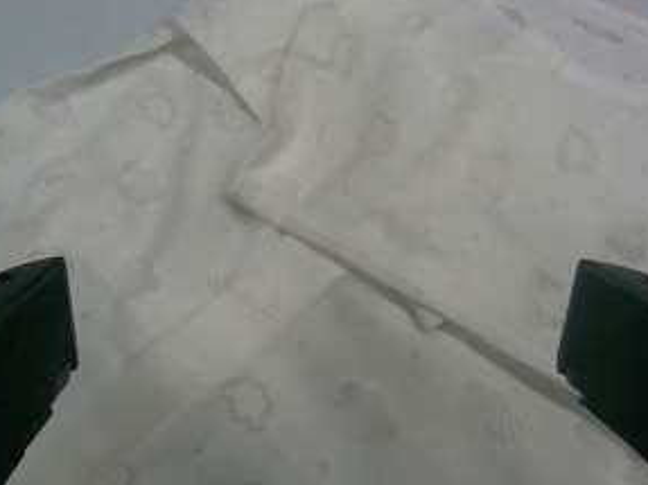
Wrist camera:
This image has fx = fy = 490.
The distance from the surface at x=247, y=172 to the surface at x=646, y=116 is 0.142 m.
The distance from the surface at x=479, y=251 to the surface at x=287, y=427 is 0.079 m.
The distance from the surface at x=244, y=226 to the surface at x=32, y=242 is 0.073 m.
Along the camera's viewing axis, the surface at x=32, y=242 is 0.158 m out.
The nearer to the camera, of the surface at x=479, y=251 and the surface at x=646, y=116, is the surface at x=479, y=251.
The difference in camera distance, the surface at x=244, y=226 minus the surface at x=287, y=427, is 0.023 m.
